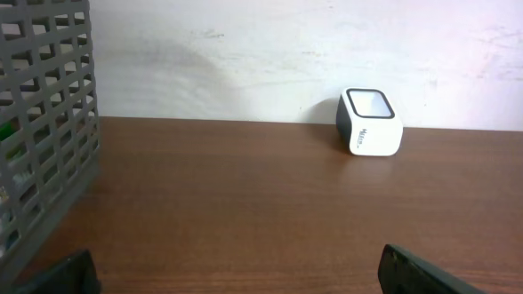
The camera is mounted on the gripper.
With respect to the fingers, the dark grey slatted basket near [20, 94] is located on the left.
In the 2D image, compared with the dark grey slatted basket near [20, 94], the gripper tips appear lower.
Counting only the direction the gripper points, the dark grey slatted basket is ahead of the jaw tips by 6.0 inches.
